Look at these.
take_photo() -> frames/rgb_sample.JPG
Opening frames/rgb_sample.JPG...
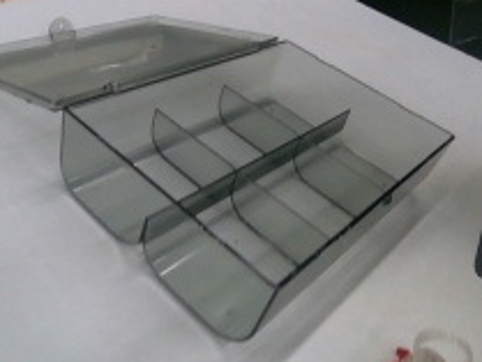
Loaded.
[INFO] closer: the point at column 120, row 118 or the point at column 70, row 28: the point at column 120, row 118
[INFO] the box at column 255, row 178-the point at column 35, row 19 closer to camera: the box at column 255, row 178
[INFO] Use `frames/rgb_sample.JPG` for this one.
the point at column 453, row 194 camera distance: 13.3 inches
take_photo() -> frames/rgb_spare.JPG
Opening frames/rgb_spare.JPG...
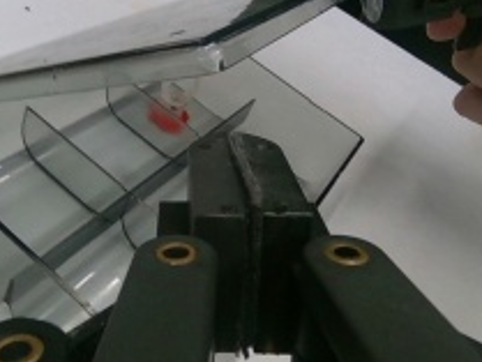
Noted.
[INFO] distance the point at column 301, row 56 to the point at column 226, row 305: 14.7 inches
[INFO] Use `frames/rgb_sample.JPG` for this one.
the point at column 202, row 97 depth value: 11.7 inches
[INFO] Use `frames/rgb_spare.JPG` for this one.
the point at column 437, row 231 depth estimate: 13.0 inches
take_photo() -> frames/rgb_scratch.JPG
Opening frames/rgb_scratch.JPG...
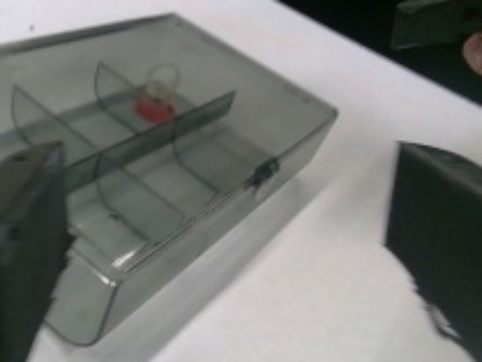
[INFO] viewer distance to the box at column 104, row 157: 8.6 inches
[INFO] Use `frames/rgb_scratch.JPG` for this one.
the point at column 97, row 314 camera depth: 6.0 inches
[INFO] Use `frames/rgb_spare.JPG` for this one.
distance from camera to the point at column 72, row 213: 8.2 inches
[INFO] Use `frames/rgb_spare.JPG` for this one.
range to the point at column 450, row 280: 12.0 inches
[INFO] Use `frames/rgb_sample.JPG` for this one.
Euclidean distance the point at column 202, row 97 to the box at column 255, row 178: 2.5 inches
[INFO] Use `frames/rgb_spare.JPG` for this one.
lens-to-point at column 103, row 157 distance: 9.4 inches
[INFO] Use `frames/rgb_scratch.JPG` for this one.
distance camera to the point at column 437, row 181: 3.2 inches
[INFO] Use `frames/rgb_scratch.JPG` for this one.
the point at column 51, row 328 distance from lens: 6.8 inches
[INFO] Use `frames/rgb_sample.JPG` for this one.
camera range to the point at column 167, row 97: 10.7 inches
